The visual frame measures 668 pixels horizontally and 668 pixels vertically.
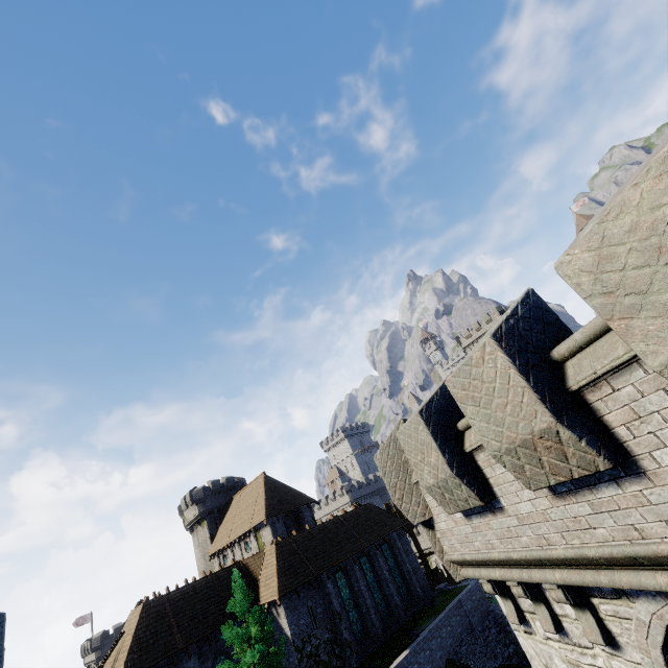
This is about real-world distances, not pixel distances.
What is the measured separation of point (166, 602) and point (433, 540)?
80.8 ft

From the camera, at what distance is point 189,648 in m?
20.9

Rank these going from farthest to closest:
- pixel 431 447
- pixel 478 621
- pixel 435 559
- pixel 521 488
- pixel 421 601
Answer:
pixel 435 559 → pixel 421 601 → pixel 478 621 → pixel 431 447 → pixel 521 488

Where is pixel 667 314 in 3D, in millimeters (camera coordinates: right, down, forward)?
(2488, -144, 2492)

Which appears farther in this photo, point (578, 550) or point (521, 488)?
point (521, 488)

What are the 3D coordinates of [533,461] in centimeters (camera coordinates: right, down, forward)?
(248, 159, 414)

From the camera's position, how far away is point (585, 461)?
360cm

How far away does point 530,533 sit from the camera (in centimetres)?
505

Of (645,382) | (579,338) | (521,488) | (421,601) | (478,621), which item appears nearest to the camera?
(645,382)

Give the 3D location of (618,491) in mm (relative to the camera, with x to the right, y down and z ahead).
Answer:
(3132, 1730, 3678)

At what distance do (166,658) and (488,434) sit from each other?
26.8 meters

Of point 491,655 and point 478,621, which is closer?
point 491,655

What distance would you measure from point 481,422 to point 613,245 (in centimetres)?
276

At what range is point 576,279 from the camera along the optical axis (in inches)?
119

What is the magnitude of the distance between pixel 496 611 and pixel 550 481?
33434mm

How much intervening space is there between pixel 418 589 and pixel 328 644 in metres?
10.3

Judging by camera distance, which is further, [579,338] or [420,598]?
[420,598]

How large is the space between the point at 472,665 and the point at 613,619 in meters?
27.7

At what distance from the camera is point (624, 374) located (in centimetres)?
333

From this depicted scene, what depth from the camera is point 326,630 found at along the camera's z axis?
78.3 ft

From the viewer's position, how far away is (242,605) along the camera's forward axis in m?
18.4

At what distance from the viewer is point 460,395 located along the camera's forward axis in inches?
194

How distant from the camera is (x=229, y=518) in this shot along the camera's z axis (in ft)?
143
